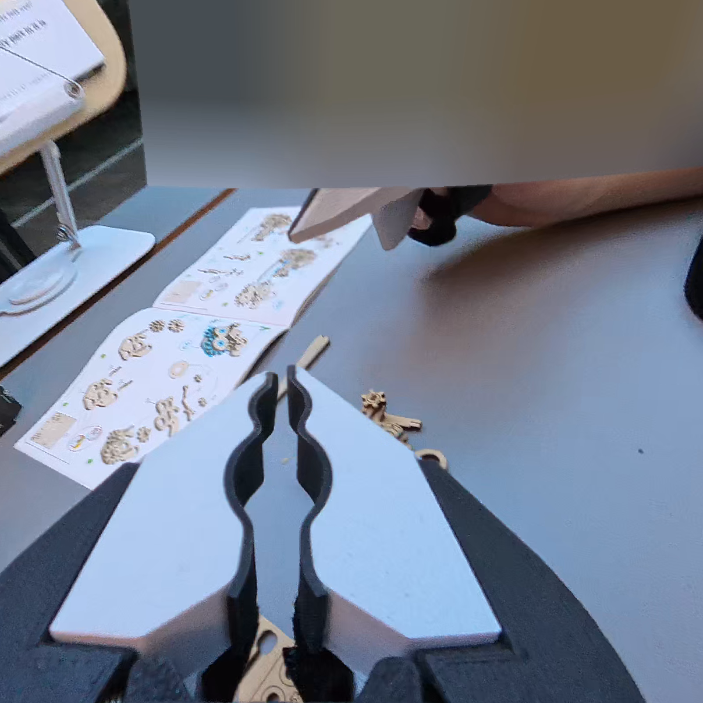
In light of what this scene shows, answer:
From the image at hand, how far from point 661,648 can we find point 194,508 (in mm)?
156

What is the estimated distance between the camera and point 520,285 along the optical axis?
0.297 metres

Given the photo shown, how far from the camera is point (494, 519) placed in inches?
3.27

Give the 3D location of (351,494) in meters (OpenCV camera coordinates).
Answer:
(0.000, 0.028, 0.085)

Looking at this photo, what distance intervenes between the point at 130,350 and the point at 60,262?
242 millimetres

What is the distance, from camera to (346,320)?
0.309 metres

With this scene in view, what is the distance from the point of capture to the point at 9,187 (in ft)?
13.447

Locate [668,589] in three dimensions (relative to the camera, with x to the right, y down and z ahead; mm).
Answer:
(103, 80, 161)

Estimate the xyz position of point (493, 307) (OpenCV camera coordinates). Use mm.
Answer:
(78, -21, 288)

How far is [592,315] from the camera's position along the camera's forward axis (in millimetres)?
266

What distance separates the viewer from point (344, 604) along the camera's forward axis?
6.4 cm

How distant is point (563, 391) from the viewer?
23.2cm

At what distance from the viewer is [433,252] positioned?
34.5 centimetres

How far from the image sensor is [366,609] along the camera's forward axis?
2.49 inches
